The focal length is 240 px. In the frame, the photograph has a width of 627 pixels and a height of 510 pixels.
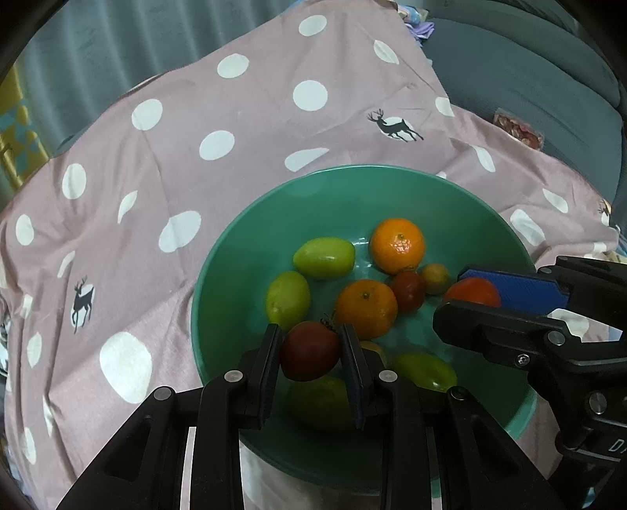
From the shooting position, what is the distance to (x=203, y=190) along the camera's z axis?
318mm

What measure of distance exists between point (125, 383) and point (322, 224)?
241mm

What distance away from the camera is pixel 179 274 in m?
0.233

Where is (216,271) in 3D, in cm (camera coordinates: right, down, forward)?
(-5.9, 0.2, 14.1)

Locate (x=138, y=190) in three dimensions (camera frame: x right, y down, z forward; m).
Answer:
(-0.311, -0.139, 0.335)

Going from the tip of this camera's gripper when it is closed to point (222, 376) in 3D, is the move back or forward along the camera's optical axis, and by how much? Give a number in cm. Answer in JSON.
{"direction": "back", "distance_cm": 5.4}

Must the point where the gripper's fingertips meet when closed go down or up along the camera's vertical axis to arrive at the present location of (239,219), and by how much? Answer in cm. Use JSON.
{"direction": "up", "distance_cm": 6.8}

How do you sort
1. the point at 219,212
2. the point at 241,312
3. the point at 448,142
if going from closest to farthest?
1. the point at 241,312
2. the point at 219,212
3. the point at 448,142

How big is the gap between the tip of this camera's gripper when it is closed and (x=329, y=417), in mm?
53

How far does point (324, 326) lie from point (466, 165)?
33.9cm

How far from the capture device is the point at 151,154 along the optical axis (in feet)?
1.135

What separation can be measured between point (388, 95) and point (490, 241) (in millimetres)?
389

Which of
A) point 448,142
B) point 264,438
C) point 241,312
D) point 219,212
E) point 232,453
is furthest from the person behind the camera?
point 448,142

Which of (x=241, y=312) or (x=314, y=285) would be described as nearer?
(x=241, y=312)

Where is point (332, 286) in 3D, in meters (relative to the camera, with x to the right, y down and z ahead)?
(0.017, 0.015, 0.202)

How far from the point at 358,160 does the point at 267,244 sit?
7.88 inches

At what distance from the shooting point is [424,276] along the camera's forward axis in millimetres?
177

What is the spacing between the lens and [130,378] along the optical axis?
0.162m

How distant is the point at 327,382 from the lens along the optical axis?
0.132 m

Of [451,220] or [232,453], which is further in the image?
[451,220]

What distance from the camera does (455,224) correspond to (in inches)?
6.42

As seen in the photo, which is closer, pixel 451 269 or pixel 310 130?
pixel 451 269

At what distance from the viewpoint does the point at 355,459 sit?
0.294 feet

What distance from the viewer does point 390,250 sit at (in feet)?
0.581

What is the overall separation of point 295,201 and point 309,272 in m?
0.058

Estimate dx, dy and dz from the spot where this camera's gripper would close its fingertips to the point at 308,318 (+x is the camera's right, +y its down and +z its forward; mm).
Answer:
(-2, 5, 57)

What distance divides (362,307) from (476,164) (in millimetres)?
335
